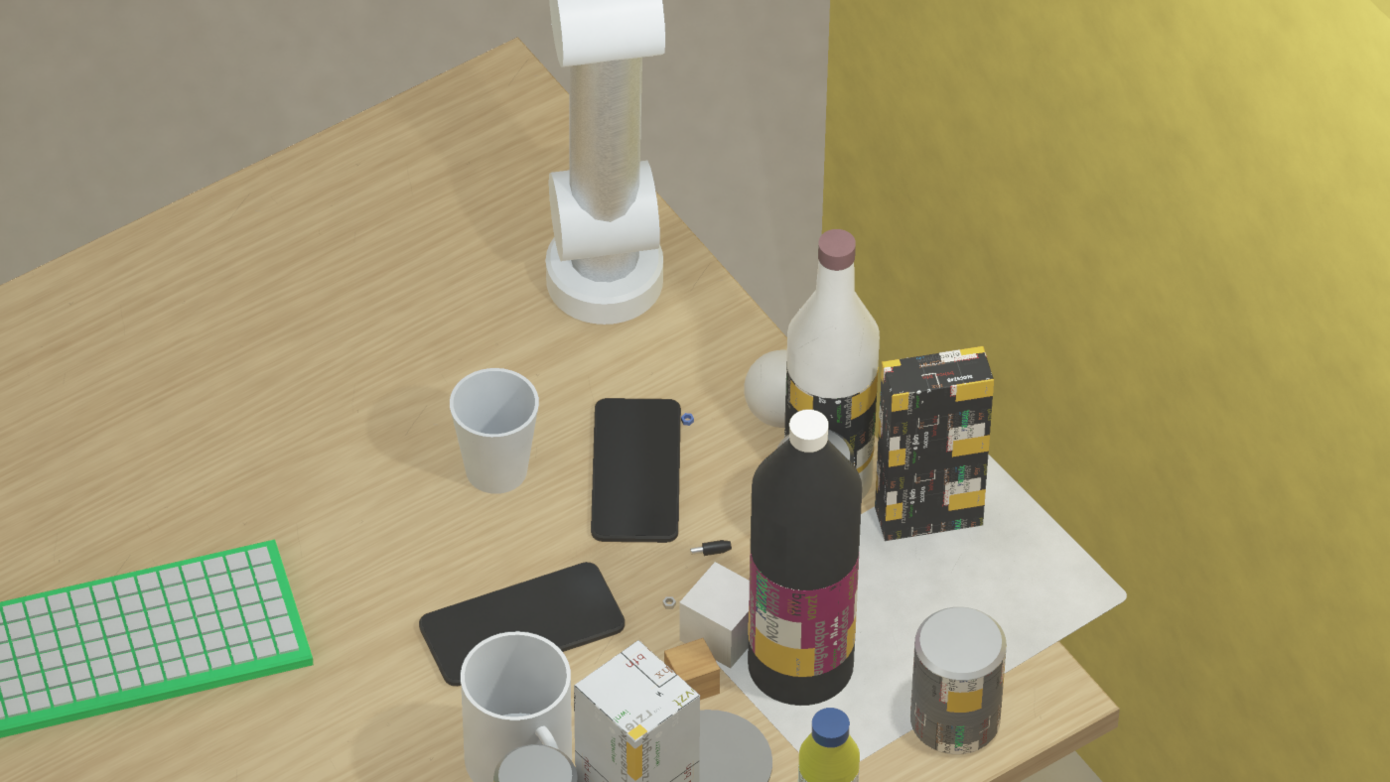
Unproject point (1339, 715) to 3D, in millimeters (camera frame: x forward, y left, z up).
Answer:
(4999, -588, -295)

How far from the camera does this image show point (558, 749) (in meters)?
4.335

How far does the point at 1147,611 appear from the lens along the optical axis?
5255 mm

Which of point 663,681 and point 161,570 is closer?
point 663,681

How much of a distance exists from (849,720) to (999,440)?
1080 millimetres

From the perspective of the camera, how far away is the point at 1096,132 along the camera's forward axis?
490.2cm

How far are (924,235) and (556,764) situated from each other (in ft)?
3.722

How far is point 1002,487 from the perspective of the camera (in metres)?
4.658

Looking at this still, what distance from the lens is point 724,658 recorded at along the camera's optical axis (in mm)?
4529

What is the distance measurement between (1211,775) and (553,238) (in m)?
0.944

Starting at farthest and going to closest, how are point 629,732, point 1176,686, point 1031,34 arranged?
point 1176,686 → point 1031,34 → point 629,732

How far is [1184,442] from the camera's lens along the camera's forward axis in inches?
197.80

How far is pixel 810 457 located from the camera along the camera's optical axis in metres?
4.306

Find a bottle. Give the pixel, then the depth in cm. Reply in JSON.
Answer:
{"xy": [829, 749], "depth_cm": 433.0}

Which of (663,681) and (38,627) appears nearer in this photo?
(663,681)

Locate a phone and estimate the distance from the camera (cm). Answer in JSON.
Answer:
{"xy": [527, 607], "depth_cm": 456.3}

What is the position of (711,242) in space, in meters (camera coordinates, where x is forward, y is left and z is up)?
(5.981, -0.018, 0.162)

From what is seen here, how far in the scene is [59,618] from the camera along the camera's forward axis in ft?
14.902

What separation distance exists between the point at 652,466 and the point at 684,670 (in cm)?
23.9
